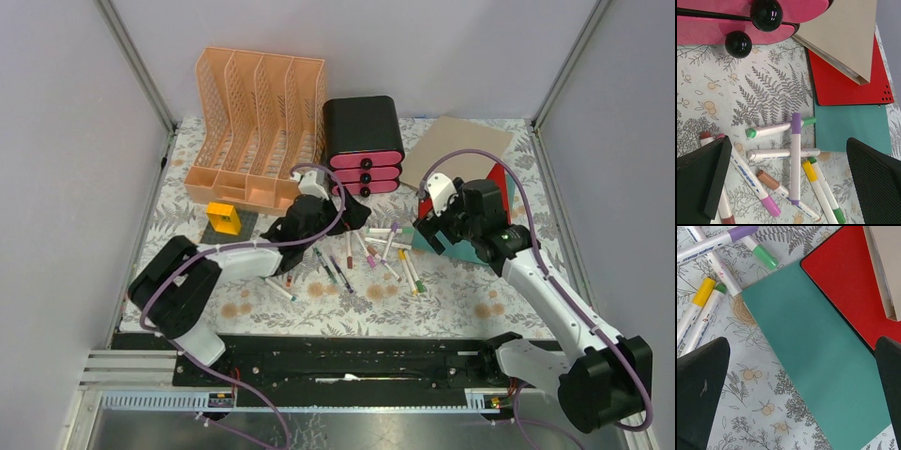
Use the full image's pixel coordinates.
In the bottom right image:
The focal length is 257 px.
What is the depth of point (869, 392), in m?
0.318
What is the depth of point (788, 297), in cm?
29.6
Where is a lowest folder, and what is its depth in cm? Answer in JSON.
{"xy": [816, 349], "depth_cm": 30.4}
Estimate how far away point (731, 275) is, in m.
0.275
